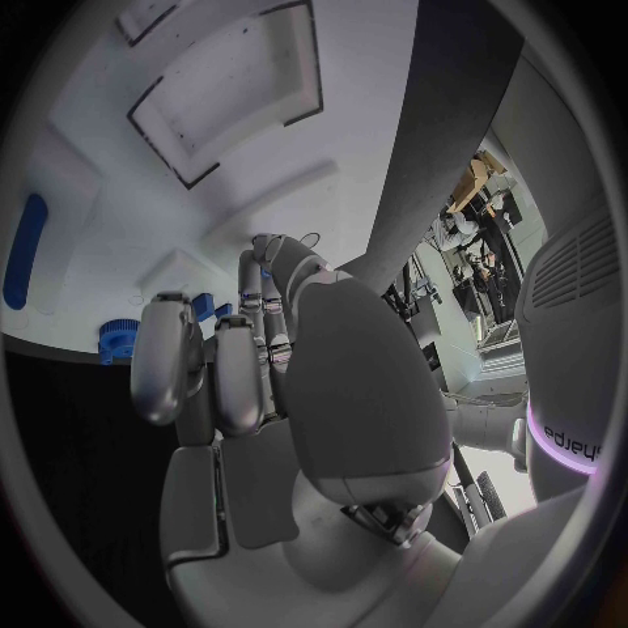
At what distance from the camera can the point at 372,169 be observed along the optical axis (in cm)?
11.9

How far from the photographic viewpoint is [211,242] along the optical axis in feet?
0.369

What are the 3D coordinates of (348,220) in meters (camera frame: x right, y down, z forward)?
(0.039, -0.076, 0.167)

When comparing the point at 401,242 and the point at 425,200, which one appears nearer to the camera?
the point at 425,200

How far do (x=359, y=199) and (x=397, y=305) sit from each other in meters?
0.739

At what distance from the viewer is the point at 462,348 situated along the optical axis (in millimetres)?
2670

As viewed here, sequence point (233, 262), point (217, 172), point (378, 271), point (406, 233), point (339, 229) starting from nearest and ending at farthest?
point (217, 172) < point (233, 262) < point (339, 229) < point (406, 233) < point (378, 271)

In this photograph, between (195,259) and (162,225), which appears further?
(195,259)

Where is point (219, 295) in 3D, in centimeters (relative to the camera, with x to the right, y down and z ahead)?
(-9.5, -1.5, 16.8)

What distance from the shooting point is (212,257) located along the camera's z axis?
12.5cm

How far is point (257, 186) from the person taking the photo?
0.097 m

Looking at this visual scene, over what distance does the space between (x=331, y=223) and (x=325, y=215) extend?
1.6 cm

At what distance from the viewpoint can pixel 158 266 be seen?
0.334 feet

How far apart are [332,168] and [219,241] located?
0.091m

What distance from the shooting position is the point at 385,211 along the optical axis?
18.7 cm

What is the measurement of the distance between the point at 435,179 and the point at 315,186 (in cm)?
16.8

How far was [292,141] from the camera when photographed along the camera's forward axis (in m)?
0.081

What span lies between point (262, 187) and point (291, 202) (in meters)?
0.022

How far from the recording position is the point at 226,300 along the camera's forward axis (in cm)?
18.3

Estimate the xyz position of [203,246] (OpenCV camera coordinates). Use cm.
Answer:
(-8.0, -4.0, 11.3)

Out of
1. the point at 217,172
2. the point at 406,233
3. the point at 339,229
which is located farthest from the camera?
the point at 406,233

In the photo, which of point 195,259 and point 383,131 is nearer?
point 383,131

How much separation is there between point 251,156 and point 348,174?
73mm
